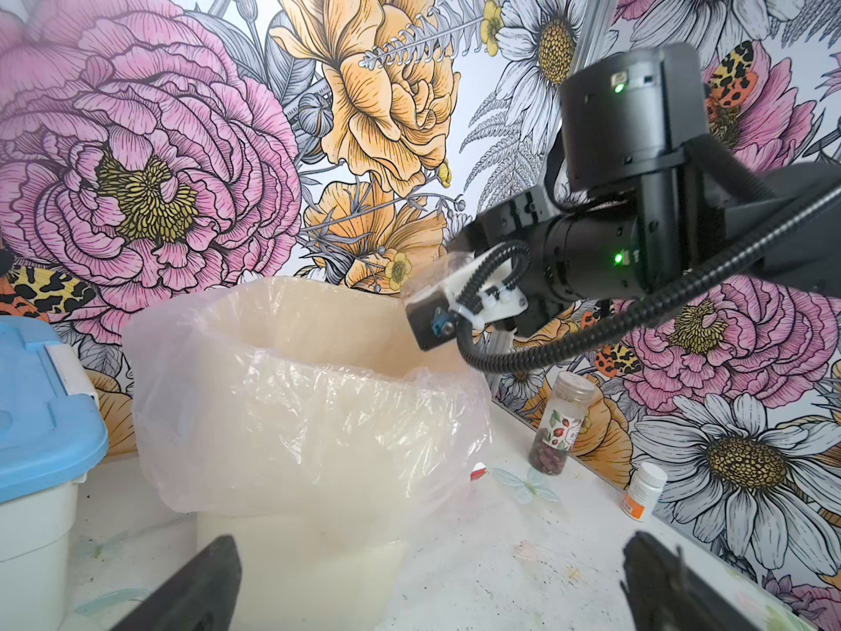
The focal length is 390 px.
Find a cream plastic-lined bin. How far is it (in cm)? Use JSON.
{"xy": [312, 431], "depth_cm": 24.3}
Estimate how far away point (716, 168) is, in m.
0.21
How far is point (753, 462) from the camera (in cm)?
64.4
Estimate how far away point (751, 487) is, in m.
0.65
